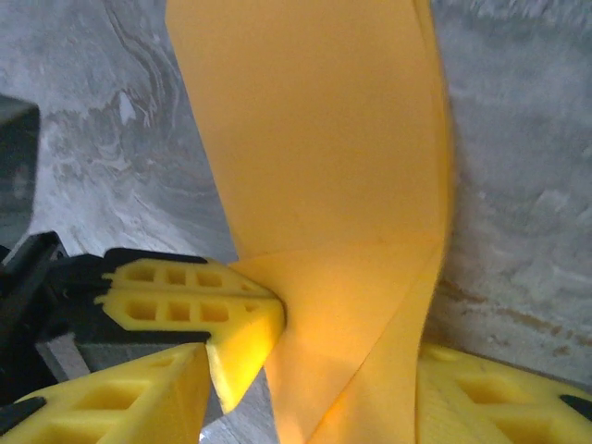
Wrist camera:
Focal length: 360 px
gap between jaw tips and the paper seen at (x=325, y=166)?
5.7 centimeters
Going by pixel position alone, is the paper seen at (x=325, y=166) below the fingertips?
no
